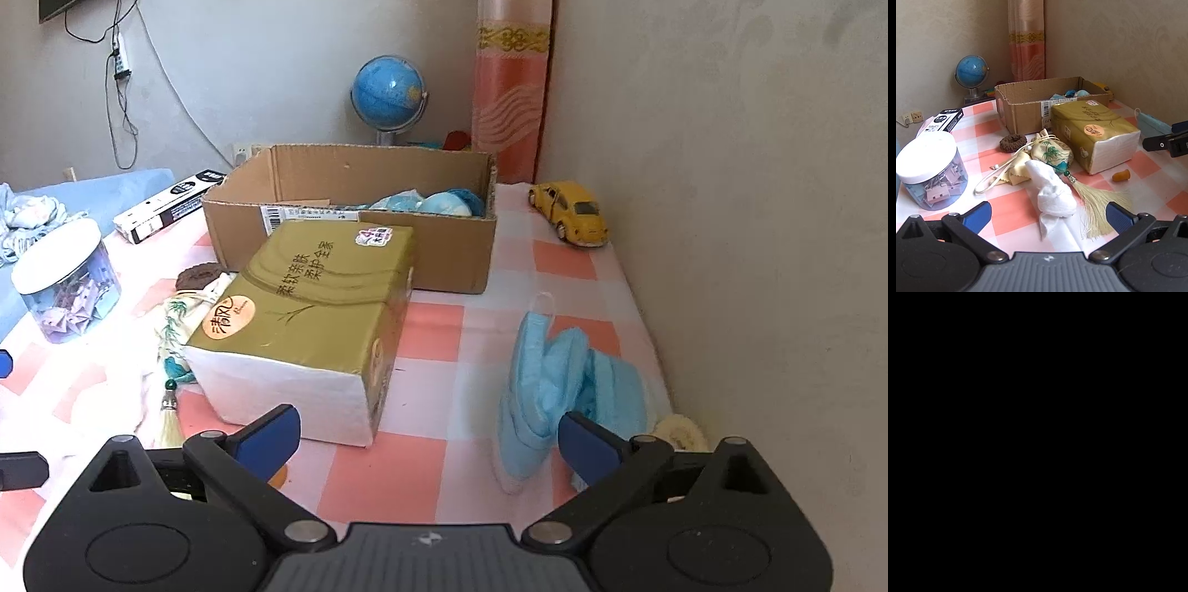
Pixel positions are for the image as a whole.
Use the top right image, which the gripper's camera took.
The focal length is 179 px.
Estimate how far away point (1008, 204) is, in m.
0.219
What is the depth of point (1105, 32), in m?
0.435
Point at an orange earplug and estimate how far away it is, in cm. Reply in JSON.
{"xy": [1121, 176], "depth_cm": 24.2}
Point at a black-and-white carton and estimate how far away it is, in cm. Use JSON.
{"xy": [947, 119], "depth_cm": 36.6}
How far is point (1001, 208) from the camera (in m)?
0.215
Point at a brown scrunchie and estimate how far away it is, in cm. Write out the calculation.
Location: (1012, 142)
Opposite edges: (1000, 148), (1026, 137)
Size in the image = sqrt((1026 - 1000)**2 + (148 - 137)**2) = 28 px
Real size ~ 4.8 cm
Depth = focal length * real size / size in the image = 179 * 4.8 / 28 = 30.7 cm
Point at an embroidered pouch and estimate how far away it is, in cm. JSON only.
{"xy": [1051, 152], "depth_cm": 24.4}
